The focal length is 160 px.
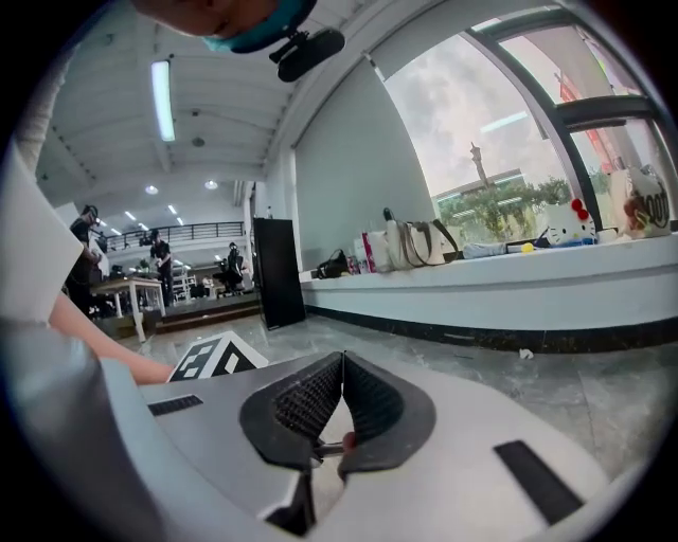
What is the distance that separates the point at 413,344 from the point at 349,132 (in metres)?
1.76

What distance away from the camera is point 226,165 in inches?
87.62

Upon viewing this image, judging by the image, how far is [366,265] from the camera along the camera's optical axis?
1142 millimetres

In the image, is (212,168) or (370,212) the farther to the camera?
(212,168)

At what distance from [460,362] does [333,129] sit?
6.968ft

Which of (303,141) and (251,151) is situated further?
(251,151)

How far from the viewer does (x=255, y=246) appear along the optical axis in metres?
1.34

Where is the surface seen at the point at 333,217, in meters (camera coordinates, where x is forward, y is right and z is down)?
(1.531, -0.102, -0.544)

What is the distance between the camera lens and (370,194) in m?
1.17

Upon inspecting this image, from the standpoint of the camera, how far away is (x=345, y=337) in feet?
3.37

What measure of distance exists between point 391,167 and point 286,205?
156.3 centimetres

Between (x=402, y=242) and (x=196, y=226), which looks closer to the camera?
(x=402, y=242)

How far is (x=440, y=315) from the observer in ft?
2.28

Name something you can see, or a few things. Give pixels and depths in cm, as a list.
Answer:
- tall black panel (278, 272): 145.4 cm

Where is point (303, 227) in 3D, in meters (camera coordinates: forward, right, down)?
(2.010, -0.521, -0.593)

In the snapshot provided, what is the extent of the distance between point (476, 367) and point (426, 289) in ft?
1.34

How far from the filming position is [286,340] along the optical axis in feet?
3.66

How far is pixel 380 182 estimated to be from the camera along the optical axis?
107.9cm
